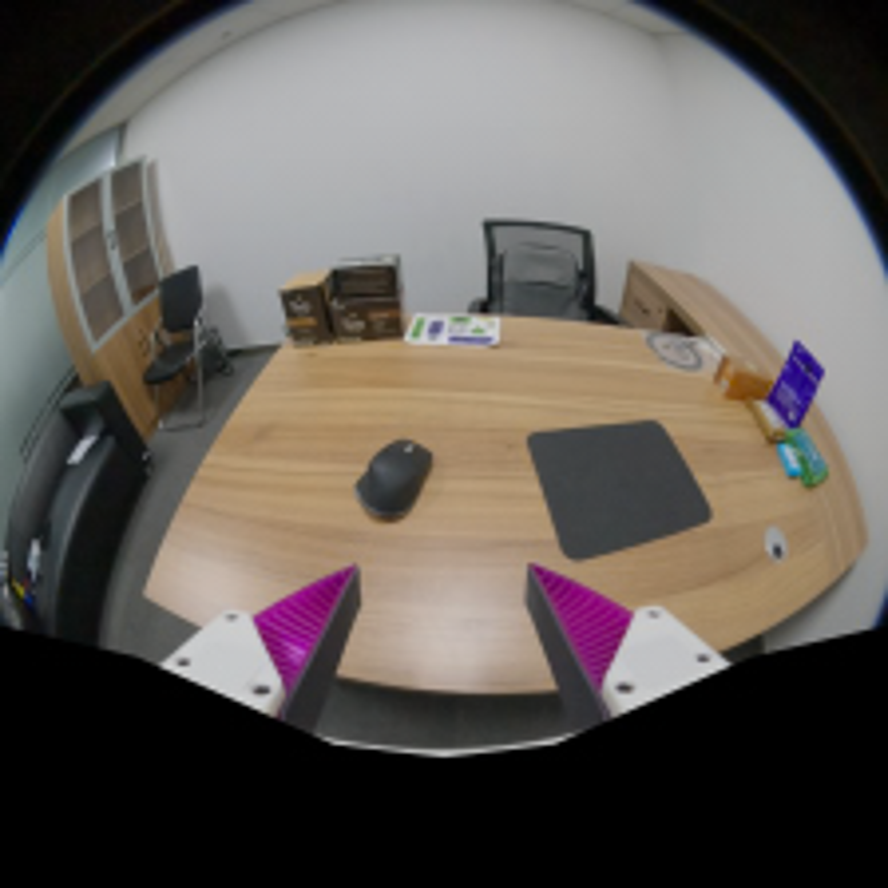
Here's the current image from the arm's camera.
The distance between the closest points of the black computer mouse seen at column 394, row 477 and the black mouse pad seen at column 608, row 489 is 14.0 cm.
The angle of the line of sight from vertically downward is 43°.
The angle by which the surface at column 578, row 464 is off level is 2°.
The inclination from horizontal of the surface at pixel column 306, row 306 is 89°.
